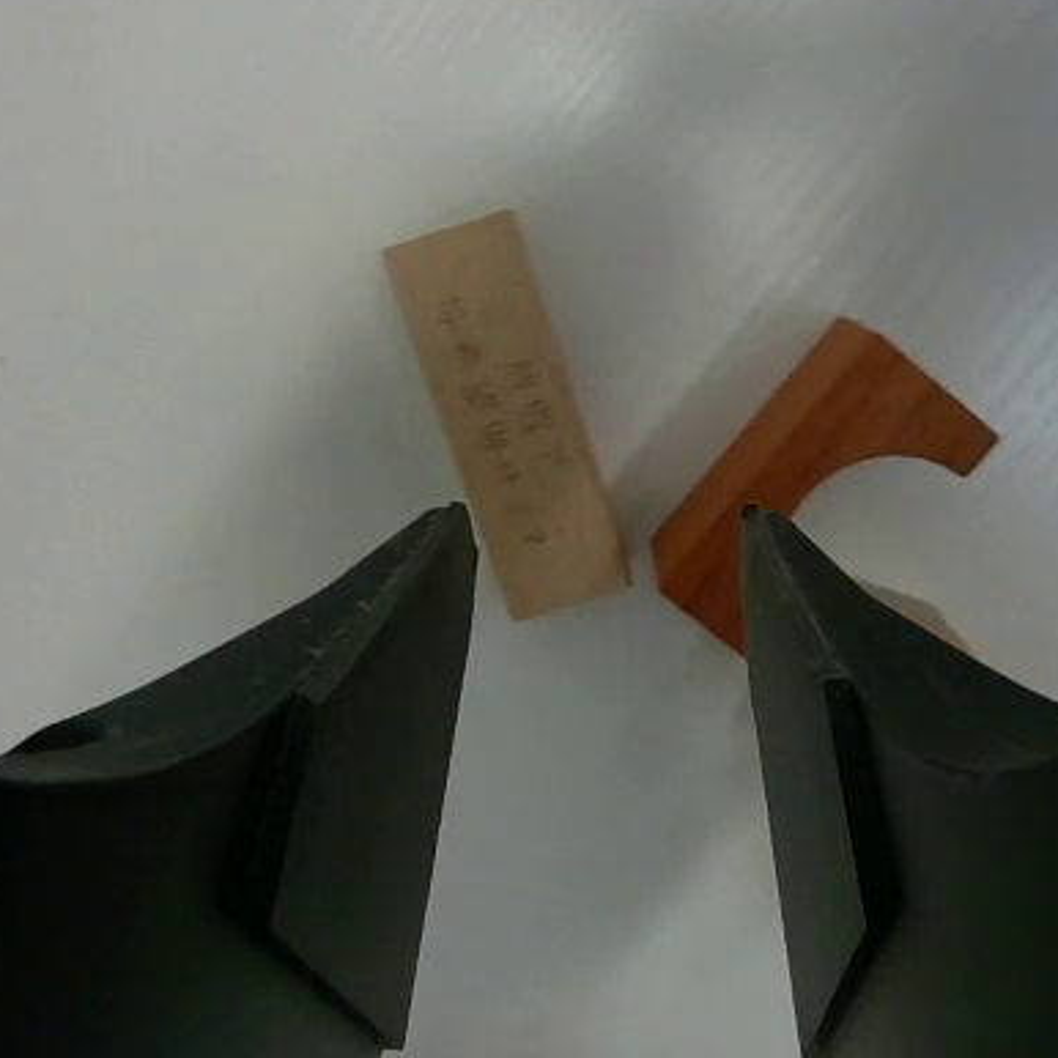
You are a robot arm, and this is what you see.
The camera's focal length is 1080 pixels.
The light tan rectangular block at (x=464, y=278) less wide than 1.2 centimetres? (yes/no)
no
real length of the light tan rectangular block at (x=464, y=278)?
about 7.4 centimetres
